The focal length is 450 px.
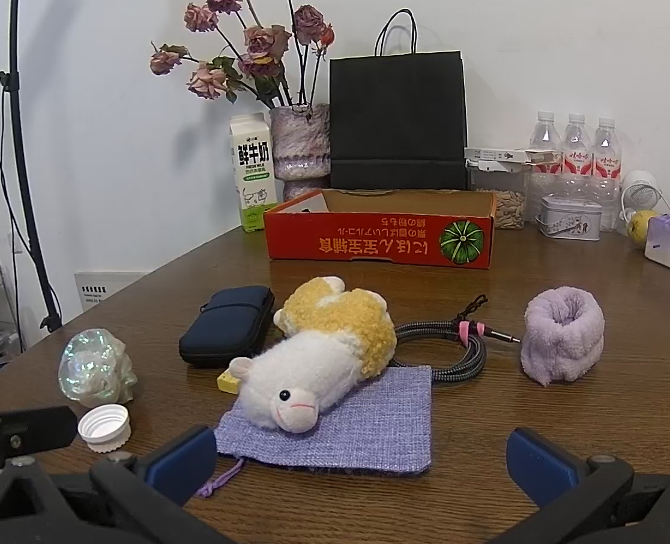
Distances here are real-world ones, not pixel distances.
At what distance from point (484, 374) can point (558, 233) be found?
48.8 cm

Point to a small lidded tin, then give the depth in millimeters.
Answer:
[570, 219], 696 millimeters

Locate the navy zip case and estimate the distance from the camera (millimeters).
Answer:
(226, 324), 394 millimeters

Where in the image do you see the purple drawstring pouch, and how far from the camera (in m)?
[362,432], 0.260 m

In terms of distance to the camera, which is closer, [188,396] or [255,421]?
[255,421]

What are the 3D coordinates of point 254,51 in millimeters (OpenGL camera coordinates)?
(-146, 392, -713)

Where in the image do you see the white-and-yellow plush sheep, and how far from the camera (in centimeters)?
[322,360], 27.2 centimeters

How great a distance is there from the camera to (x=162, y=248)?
3.891 ft

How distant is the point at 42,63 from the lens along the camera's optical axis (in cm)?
113.1

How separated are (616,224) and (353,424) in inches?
29.75

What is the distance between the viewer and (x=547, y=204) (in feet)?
2.34

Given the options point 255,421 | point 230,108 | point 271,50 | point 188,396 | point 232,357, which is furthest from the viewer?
point 230,108

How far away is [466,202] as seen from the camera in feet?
2.50

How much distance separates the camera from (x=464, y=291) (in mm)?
500

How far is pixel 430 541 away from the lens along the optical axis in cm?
19.0

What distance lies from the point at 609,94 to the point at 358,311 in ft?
2.54

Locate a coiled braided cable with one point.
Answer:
[446, 345]

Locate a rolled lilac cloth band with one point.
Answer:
(564, 336)

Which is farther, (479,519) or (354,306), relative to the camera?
(354,306)

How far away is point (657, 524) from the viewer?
49mm

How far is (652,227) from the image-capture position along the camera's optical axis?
22.30 inches

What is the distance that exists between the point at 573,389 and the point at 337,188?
635mm

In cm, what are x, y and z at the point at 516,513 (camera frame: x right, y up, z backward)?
(9.7, -12.8, -19.9)
